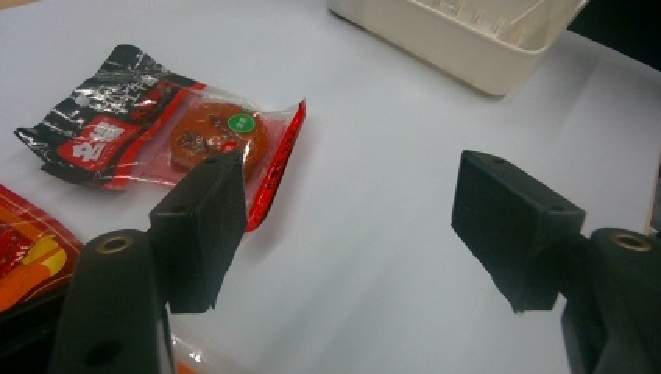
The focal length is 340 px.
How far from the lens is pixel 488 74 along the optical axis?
0.294m

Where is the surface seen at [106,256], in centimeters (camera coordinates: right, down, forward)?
(-4.4, 1.4, 6.7)

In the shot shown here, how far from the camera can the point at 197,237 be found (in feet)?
0.238

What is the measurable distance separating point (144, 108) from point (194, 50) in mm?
90

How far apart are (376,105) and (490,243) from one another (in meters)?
0.212

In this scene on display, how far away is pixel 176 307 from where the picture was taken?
7.8 cm

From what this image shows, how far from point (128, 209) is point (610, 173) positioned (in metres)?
0.358

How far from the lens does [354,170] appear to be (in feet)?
0.775

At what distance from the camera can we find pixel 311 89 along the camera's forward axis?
283mm

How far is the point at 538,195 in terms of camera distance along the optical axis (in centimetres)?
7.8

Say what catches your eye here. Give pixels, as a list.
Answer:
- small clear-and-red sachet (162, 131)

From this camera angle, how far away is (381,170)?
0.240 metres

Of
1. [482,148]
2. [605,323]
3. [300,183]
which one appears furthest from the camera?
[482,148]

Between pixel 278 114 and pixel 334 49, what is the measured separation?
0.420ft

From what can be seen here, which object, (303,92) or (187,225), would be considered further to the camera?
(303,92)

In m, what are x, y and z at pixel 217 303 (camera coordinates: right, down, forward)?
(-0.056, 0.059, 0.169)

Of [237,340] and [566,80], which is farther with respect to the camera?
[566,80]

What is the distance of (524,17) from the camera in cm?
35.9
